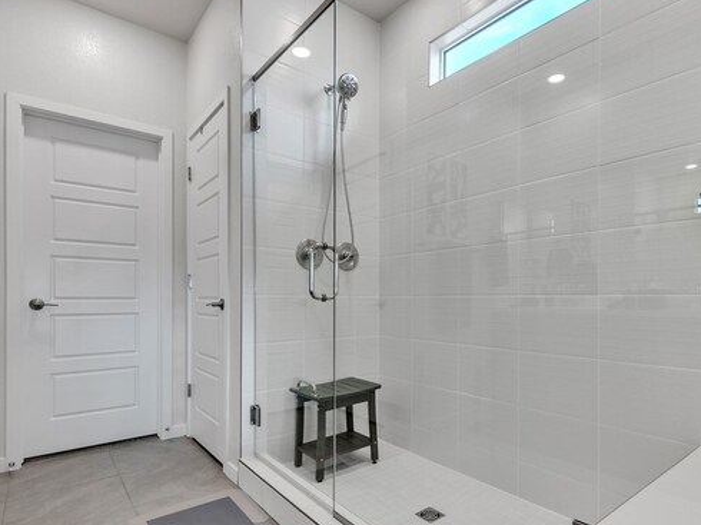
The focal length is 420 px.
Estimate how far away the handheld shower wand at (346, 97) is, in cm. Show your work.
Opposite edges: (343, 73), (343, 131)
Real span ≈ 30.8 cm
Apparent span = 131 - 73 = 58 px
Depth = focal length * real span / apparent span = 420 * 30.8 / 58 = 223.0 cm
